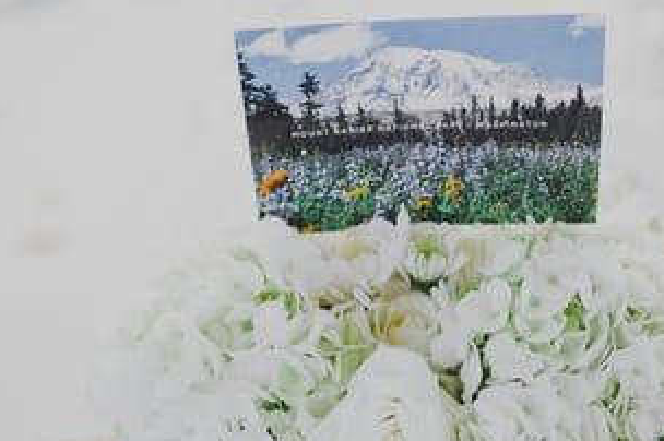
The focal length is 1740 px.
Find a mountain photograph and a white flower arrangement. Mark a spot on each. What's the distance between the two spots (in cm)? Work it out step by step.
Mountain photograph: at (424, 121), depth ~ 73.5 cm
White flower arrangement: at (389, 402), depth ~ 66.1 cm
Gap in the image plane ~ 11.8 cm
Depth gap = 73.5 - 66.1 = 7.4 cm
Distance = sqrt(gap in the image plane**2 + depth gap**2) = sqrt(11.8**2 + 7.4**2) = 13.9 cm
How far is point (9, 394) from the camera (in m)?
1.051
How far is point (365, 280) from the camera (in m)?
0.704
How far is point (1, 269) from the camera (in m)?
1.156
